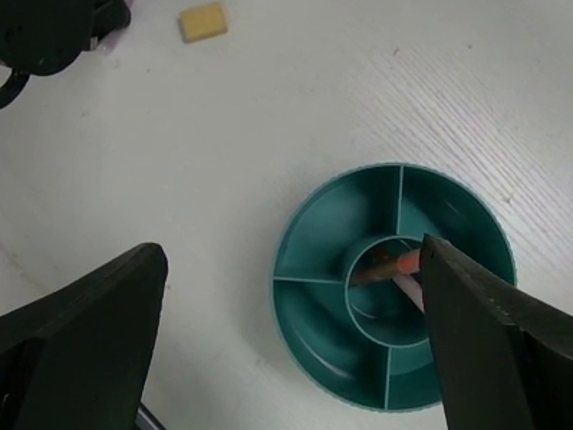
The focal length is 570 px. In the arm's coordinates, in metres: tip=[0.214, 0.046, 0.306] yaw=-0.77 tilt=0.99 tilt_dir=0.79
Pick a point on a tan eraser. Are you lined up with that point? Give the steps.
Tan eraser: pixel (201, 22)
Where the gripper would land, going straight down: (297, 249)
Error right in the picture ≈ -0.074 m
Error up in the picture ≈ 0.174 m
Picture right, in the arm's axes = (cos(yaw), sin(yaw)) = (cos(-0.77), sin(-0.77)) = (0.718, -0.696)
Picture up, in the arm's axes = (-sin(yaw), cos(yaw)) = (0.696, 0.718)
Move = error right * picture right + error up * picture up = -0.074 * (0.718, -0.696) + 0.174 * (0.696, 0.718) = (0.068, 0.176) m
New position = tip + move = (0.214, 0.046) + (0.068, 0.176) = (0.282, 0.222) m
Distance to move = sqrt(0.068^2 + 0.176^2) = 0.189 m
Lined up (within 0.02 m)? 0.189 >= 0.02, so no
